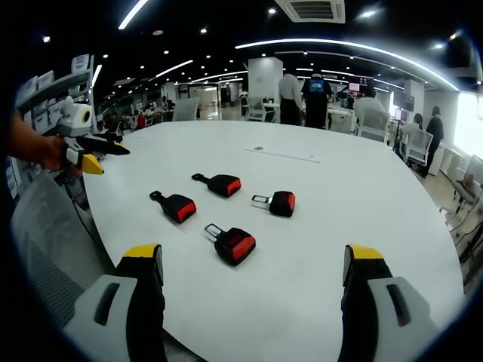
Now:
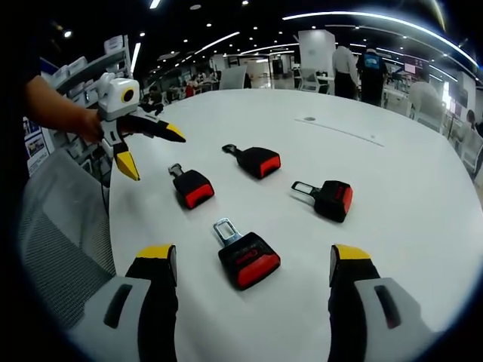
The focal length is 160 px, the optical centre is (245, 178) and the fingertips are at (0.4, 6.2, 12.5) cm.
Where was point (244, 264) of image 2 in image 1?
[234, 245]
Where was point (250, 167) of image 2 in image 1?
[218, 189]
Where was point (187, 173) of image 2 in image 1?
[171, 197]
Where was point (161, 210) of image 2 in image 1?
[154, 227]
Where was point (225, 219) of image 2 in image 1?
[211, 223]
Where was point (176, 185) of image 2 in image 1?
[166, 206]
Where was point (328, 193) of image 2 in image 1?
[277, 199]
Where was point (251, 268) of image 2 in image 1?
[239, 246]
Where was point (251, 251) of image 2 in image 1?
[237, 236]
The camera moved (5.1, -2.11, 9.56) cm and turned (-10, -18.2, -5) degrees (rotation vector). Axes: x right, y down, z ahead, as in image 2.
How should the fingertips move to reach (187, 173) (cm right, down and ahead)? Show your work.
Same point in image 1: (171, 197)
Lens distortion: too large to triangulate
Estimated depth ≈ 27.0 cm
Right of the camera ≈ -10.3 cm
Down from the camera ≈ -0.8 cm
From the fingertips = (right, down, depth) - fingertips = (-10.3, -0.8, 27.0) - (0.4, 6.2, 12.5) = (-10.7, -7.0, 14.5) cm
Between the fingers? no
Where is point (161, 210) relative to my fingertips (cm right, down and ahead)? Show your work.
Same point in image 1: (154, 227)
Lens distortion: too large to triangulate
Estimated depth ≈ 24.7 cm
Right of the camera ≈ -14.7 cm
Down from the camera ≈ 5.5 cm
From the fingertips = (right, down, depth) - fingertips = (-14.7, 5.5, 24.7) - (0.4, 6.2, 12.5) = (-15.1, -0.7, 12.2) cm
Between the fingers? no
